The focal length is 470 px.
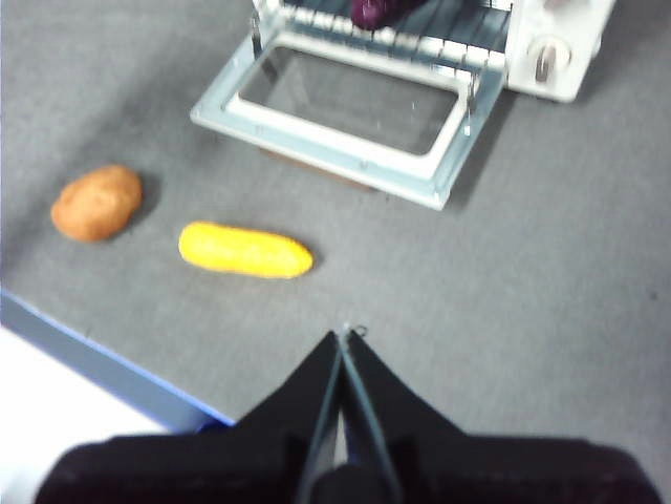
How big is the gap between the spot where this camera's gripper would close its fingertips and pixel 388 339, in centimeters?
31.1

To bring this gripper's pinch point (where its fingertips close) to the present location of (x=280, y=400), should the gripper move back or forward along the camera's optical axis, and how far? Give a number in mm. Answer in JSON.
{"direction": "back", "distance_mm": 33}

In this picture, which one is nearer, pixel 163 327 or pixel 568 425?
pixel 568 425

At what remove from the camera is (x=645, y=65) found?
485 millimetres

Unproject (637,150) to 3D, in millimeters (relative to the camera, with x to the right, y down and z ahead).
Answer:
(280, -95, 453)

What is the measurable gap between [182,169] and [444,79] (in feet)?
0.987

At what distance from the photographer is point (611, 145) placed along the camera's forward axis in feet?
1.507

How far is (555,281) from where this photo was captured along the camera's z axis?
42.1 cm

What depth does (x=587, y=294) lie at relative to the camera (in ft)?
1.351

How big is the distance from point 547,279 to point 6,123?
0.672m

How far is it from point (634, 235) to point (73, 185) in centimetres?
54.0

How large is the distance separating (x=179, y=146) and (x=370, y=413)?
0.526 metres

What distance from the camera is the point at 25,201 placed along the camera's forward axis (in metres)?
0.558

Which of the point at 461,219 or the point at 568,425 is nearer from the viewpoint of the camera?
the point at 568,425

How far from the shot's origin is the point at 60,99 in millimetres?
610

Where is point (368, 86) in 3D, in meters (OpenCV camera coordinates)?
(0.028, -0.187, 0.541)

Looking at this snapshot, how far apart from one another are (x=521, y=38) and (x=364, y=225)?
21.8cm

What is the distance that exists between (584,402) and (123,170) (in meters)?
0.489

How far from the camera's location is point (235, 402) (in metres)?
0.431

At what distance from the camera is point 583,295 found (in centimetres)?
41.2

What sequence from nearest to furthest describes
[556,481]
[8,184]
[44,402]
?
[556,481]
[44,402]
[8,184]

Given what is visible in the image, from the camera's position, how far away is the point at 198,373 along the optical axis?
44.7 cm

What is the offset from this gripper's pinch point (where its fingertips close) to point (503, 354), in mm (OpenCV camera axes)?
(136, 60, 283)

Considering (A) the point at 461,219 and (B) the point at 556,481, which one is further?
(A) the point at 461,219

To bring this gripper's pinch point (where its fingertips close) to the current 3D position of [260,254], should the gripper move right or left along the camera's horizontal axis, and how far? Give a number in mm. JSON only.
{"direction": "left", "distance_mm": 79}

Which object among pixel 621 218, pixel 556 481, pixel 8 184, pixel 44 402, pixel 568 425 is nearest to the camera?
pixel 556 481

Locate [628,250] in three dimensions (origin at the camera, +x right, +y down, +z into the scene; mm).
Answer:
(251, 0, 420)
